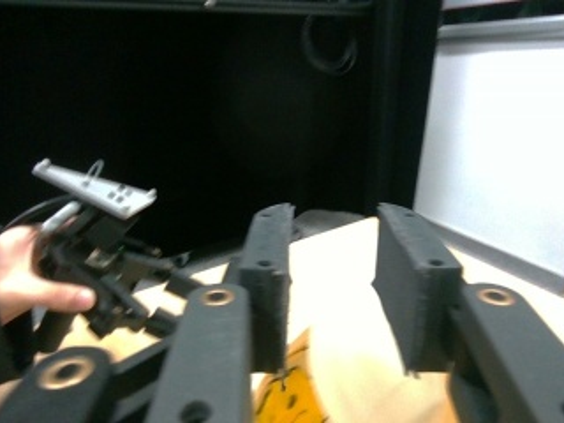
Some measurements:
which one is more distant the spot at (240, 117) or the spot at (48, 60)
Looks like the spot at (240, 117).
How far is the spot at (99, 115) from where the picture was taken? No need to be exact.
The camera is 116 centimeters from the spot at (99, 115).
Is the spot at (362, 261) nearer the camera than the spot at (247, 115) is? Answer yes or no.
yes
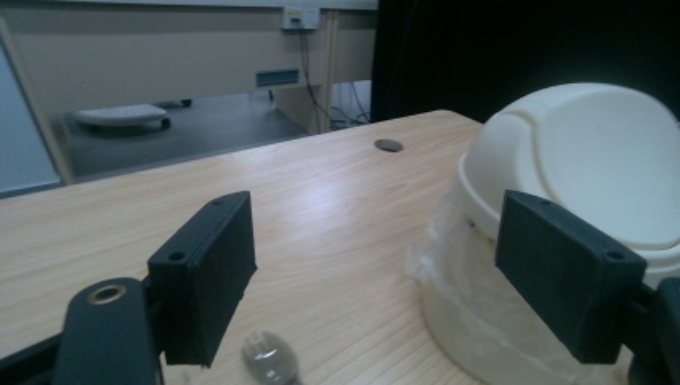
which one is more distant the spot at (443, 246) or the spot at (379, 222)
Looks like the spot at (379, 222).
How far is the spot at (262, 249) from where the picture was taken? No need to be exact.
The camera is 35 centimeters from the spot at (262, 249).
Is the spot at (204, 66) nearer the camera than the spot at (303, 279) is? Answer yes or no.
no
